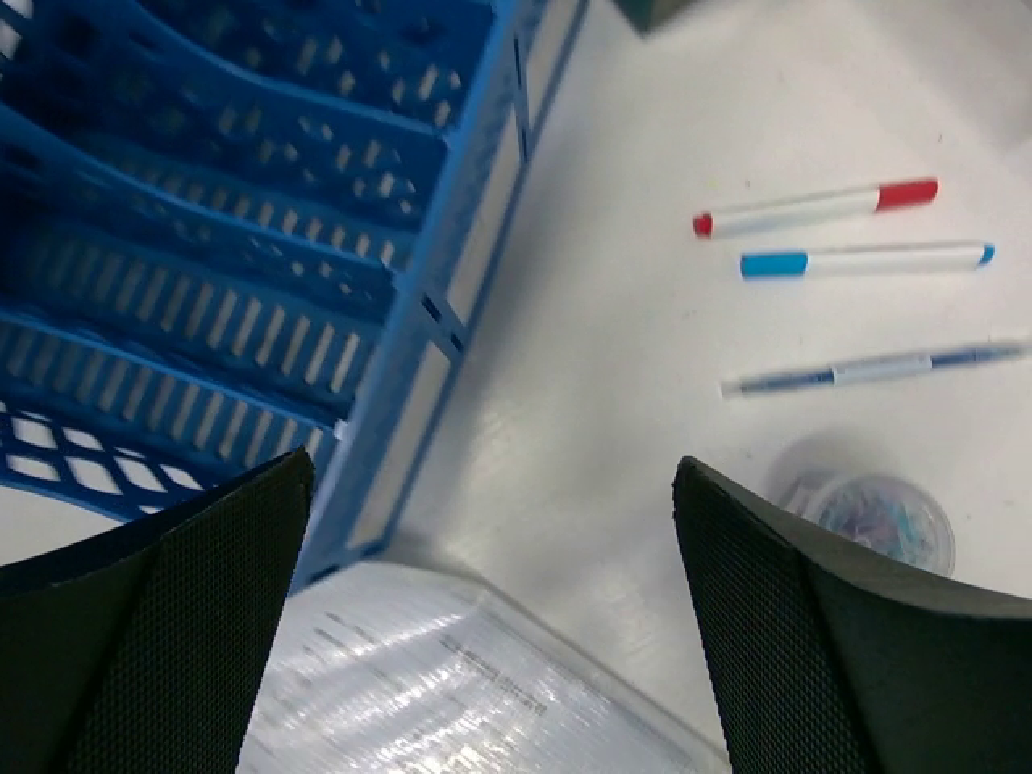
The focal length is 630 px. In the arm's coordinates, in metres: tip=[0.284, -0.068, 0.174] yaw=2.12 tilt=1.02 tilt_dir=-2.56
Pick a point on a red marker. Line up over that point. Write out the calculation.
Red marker: pixel (868, 200)
Spot straight below the gripper: (526, 472)
Error right in the picture ≈ 0.174 m
Error up in the picture ≈ 0.139 m
Picture right, in the arm's axes = (cos(yaw), sin(yaw)) = (cos(2.12), sin(2.12)) = (-0.522, 0.853)
Picture up, in the arm's axes = (-sin(yaw), cos(yaw)) = (-0.853, -0.522)
Move = error right * picture right + error up * picture up = 0.174 * (-0.522, 0.853) + 0.139 * (-0.853, -0.522) = (-0.209, 0.076) m
Goal = tip + move = (0.284, -0.068) + (-0.209, 0.076) = (0.075, 0.008) m
Distance to move = sqrt((-0.209)^2 + 0.076^2) = 0.222 m
Lined up before moving (within 0.02 m)? 0.222 >= 0.02, so no
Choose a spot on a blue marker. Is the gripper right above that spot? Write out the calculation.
Blue marker: pixel (897, 366)
Spot straight below the gripper: (526, 472)
Error right in the picture ≈ 0.185 m
Error up in the picture ≈ 0.053 m
Picture right, in the arm's axes = (cos(yaw), sin(yaw)) = (cos(2.12), sin(2.12)) = (-0.522, 0.853)
Picture up, in the arm's axes = (-sin(yaw), cos(yaw)) = (-0.853, -0.522)
Move = error right * picture right + error up * picture up = 0.185 * (-0.522, 0.853) + 0.053 * (-0.853, -0.522) = (-0.142, 0.130) m
Goal = tip + move = (0.284, -0.068) + (-0.142, 0.130) = (0.142, 0.062) m
Distance to move = sqrt((-0.142)^2 + 0.130^2) = 0.193 m
Lined up (within 0.02 m)? 0.193 >= 0.02, so no
